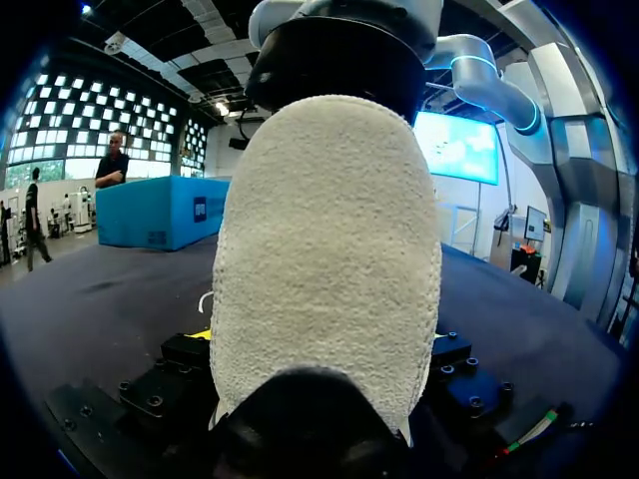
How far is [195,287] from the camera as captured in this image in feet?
0.67

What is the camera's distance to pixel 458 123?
1.44 metres

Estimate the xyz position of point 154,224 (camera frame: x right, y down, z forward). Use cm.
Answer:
(-31.0, -3.8, 31.1)

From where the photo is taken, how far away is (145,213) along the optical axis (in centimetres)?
30.6

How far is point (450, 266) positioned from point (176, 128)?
21.953 feet

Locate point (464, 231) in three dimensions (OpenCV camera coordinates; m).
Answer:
(2.298, -0.207, 2.727)

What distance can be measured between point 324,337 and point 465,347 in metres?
0.06

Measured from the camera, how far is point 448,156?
5.202 feet

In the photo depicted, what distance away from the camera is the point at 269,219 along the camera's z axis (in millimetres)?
48

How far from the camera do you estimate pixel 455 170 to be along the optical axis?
158.4 centimetres

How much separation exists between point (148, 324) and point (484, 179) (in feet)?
7.47

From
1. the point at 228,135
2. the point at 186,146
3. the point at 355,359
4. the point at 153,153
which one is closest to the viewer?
the point at 355,359

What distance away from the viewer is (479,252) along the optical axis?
262.7 centimetres

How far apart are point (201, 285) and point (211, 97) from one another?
6338 millimetres

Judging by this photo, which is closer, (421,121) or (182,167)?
(421,121)

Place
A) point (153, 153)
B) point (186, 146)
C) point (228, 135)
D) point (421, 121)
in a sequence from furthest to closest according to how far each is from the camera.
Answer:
point (228, 135) → point (186, 146) → point (153, 153) → point (421, 121)

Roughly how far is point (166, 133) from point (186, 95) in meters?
1.18

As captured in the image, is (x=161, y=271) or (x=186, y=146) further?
(x=186, y=146)

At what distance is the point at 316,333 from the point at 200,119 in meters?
7.15

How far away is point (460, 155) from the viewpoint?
4.995 ft

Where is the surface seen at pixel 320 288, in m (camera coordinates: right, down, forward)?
(0.001, 0.009, 0.044)

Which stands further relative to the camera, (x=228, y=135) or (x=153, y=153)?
(x=228, y=135)

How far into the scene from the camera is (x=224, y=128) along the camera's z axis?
528.7 cm
